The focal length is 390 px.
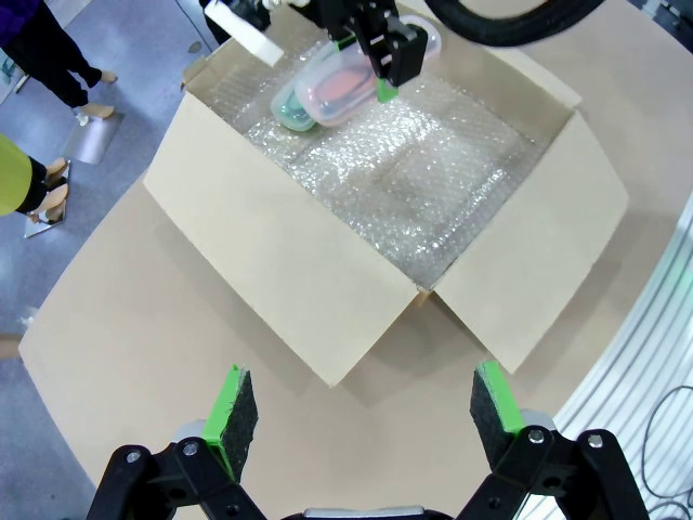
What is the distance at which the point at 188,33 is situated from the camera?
1731mm

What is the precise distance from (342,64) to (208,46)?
1.749 meters

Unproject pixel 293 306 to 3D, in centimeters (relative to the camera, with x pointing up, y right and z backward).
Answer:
(-3.8, -4.9, -36.4)

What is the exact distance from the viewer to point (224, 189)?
384 millimetres

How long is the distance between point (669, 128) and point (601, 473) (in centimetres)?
60.7

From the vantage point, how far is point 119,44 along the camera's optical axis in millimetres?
1817

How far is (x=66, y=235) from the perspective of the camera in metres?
1.568

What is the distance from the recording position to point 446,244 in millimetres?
415

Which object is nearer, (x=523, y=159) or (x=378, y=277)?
(x=378, y=277)

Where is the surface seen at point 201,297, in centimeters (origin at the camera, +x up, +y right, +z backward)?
(-3.8, -17.3, -44.7)

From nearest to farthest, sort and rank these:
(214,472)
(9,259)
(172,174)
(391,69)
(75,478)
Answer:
1. (214,472)
2. (391,69)
3. (172,174)
4. (75,478)
5. (9,259)

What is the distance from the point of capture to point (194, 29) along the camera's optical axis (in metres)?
1.734

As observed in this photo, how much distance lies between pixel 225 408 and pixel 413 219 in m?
0.346

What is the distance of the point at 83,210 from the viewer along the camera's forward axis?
157.8 cm

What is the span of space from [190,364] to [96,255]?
220mm

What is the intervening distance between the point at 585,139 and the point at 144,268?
21.18 inches

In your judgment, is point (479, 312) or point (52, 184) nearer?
point (479, 312)

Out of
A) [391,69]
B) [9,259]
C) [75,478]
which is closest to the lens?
[391,69]

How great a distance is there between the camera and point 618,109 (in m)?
0.434

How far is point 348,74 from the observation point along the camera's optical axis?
0.356m

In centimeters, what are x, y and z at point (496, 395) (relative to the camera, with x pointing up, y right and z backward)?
(-4.0, 4.6, -10.9)

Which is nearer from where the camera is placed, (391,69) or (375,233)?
(391,69)

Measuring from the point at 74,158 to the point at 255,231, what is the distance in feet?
6.286
